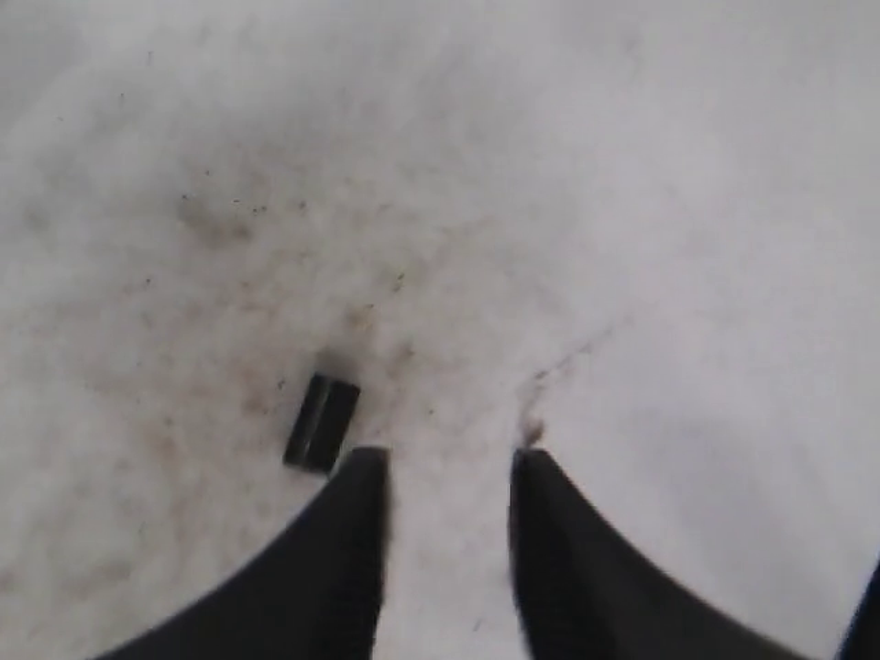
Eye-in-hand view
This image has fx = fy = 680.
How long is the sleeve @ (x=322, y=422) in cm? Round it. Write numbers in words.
Three centimetres
